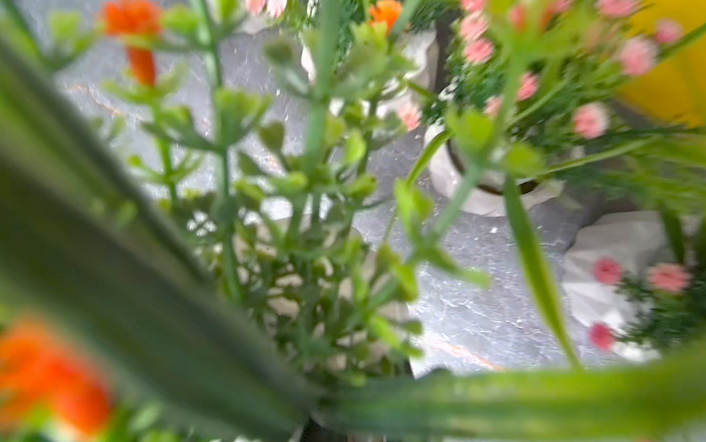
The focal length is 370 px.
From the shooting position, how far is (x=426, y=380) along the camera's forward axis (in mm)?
84

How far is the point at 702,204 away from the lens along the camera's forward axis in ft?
0.38

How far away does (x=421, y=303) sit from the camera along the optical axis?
11.46 inches

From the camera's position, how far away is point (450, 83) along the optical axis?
15.3 cm

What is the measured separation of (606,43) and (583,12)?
12mm

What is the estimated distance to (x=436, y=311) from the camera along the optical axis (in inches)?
11.40

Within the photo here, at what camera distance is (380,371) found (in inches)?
3.79

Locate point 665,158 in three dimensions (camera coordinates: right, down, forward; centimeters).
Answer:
(10.4, -2.0, 12.1)

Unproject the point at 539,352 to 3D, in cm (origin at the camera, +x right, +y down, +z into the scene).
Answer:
(13.5, 8.7, 27.7)

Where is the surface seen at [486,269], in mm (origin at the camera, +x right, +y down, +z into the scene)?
(100, 32, 282)

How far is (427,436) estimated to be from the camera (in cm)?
7.8

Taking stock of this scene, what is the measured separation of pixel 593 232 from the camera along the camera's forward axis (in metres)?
0.25

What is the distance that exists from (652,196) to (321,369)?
0.409 feet

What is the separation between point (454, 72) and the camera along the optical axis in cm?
14.7

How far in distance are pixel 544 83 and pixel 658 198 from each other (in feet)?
0.17
